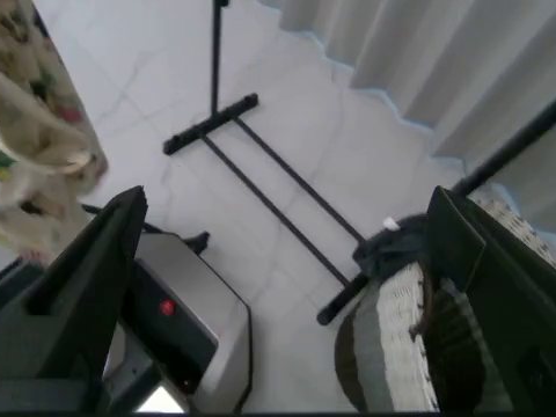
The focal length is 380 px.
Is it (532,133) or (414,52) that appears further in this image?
(414,52)

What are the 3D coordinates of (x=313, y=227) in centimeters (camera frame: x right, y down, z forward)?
(10.8, 6.0, 118.5)

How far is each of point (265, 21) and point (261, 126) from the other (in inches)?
23.26

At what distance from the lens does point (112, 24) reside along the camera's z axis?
1452 mm

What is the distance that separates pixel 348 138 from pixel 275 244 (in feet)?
1.728

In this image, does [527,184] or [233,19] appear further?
[233,19]

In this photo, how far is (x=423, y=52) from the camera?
51.24 inches

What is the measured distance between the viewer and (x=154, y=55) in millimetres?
1415

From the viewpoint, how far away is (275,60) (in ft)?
4.995

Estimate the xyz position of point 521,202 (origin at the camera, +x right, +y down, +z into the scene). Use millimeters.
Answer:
(852, -22, 1344)

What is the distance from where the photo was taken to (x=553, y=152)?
1.164 metres

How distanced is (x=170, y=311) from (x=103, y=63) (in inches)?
41.66

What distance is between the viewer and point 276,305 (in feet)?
3.446

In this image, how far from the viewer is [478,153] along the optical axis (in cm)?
133.9

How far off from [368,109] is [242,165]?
0.582 metres

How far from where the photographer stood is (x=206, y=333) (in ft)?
2.410

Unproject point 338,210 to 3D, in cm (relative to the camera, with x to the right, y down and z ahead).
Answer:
(19.6, 0.6, 124.2)

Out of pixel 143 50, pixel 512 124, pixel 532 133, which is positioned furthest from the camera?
pixel 143 50

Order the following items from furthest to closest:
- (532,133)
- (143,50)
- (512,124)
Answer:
(143,50)
(512,124)
(532,133)

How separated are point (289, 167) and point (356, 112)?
0.403 meters

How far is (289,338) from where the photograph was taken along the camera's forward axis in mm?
1016

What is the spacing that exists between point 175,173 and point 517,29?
1071 mm
